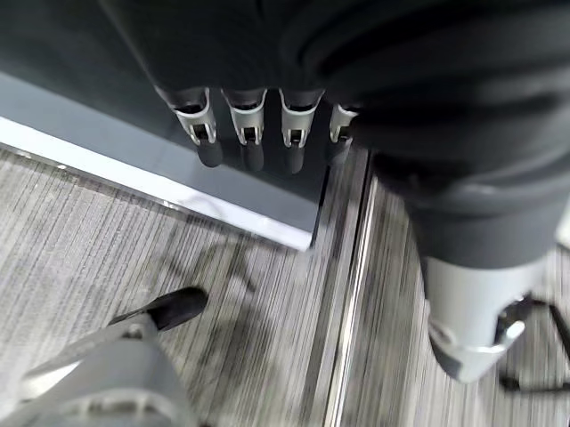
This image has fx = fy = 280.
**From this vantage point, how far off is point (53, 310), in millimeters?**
512 mm

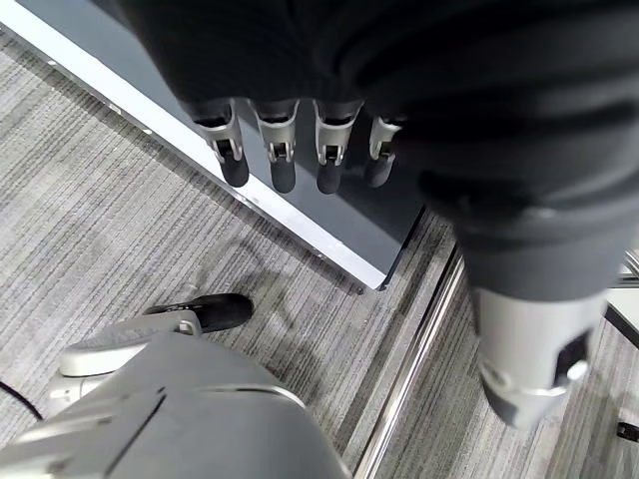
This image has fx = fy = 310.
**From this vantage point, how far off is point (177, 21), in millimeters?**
60 mm

